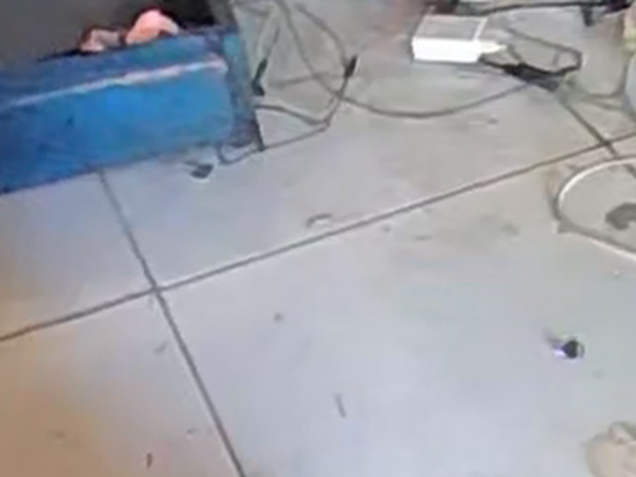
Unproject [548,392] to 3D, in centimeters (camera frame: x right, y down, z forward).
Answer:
(15.8, 10.6, 89.8)

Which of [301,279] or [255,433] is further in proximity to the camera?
[301,279]

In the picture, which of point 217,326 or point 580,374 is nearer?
point 580,374

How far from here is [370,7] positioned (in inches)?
50.53

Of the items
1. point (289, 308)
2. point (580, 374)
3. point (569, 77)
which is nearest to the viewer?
point (580, 374)

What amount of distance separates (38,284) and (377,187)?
0.28 m

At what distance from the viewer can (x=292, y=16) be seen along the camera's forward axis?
4.136 feet

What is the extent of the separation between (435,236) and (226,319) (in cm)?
17.5

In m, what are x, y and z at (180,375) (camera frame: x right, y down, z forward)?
(-0.099, 0.100, 0.966)

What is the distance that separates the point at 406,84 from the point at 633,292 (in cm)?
32.9

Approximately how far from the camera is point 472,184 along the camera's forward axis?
107.3 cm

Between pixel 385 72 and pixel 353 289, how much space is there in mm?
285

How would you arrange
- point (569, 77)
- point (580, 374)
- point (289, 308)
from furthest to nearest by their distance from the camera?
point (569, 77)
point (289, 308)
point (580, 374)

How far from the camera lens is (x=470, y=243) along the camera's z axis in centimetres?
102.0

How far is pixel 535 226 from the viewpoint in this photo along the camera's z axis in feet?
3.34

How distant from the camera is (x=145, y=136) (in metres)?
1.11

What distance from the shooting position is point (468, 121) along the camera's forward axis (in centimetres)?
113.3

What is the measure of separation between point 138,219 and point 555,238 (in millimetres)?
340

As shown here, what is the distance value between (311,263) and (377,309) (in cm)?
7.5

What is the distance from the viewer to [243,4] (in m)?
1.25

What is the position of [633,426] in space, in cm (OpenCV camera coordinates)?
(20.7, 12.4, 85.6)

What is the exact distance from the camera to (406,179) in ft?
3.55

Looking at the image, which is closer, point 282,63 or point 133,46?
point 133,46
